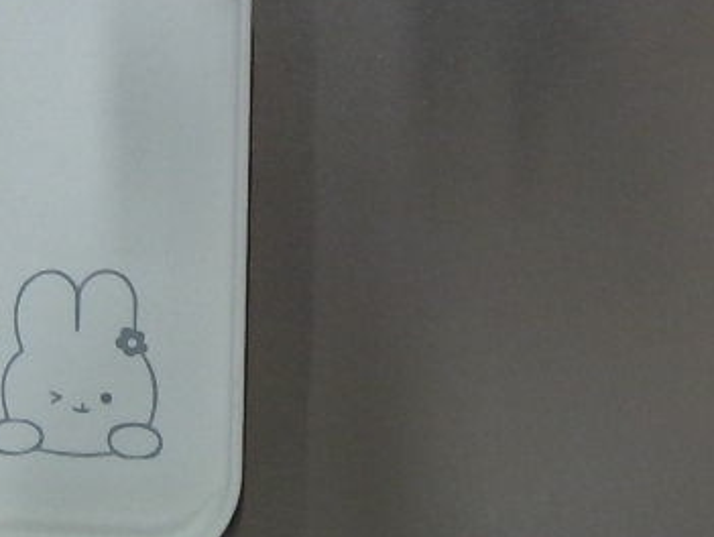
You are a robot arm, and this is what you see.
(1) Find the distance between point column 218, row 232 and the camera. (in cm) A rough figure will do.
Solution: roughly 31 cm
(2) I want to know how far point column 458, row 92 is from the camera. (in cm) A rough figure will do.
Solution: roughly 31 cm
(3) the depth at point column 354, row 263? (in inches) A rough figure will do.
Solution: roughly 12 in
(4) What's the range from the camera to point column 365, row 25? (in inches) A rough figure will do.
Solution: roughly 12 in
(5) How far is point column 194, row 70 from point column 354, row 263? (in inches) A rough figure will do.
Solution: roughly 3 in
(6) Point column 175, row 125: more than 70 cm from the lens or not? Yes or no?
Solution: no
